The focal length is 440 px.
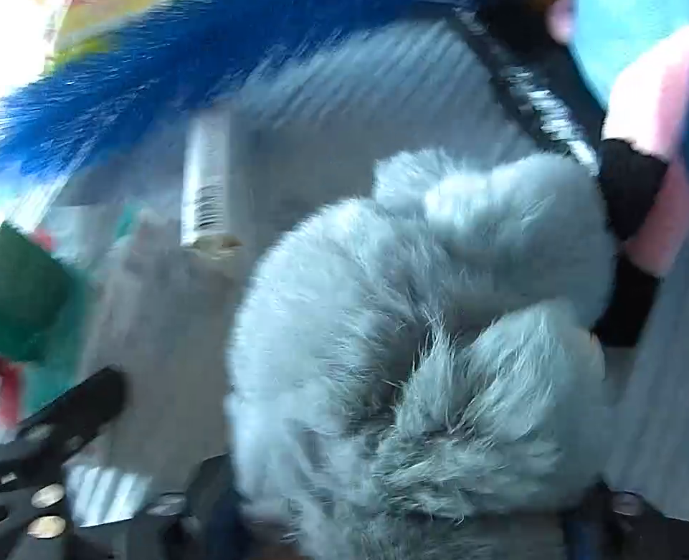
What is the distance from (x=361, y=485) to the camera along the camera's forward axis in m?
0.066

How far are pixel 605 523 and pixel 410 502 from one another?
0.037 m

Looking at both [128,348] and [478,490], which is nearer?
[478,490]

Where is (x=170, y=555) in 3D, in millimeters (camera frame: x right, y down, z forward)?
(-32, 47, 62)

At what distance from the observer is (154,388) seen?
15.1 cm

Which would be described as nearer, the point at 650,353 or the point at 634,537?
the point at 634,537

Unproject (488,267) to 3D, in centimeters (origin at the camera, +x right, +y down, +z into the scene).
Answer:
(2.6, -0.2, 7.6)

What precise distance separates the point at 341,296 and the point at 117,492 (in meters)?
0.132

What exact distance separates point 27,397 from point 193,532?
0.136 metres

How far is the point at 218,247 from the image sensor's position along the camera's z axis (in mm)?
162

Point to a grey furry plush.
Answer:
[420, 370]

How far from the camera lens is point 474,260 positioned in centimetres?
7.6

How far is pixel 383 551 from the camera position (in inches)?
2.50

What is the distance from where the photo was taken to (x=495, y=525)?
6.6 cm

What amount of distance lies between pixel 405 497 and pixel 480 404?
2.0 cm

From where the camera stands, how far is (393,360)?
71mm

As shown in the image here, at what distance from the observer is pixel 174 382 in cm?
15.0
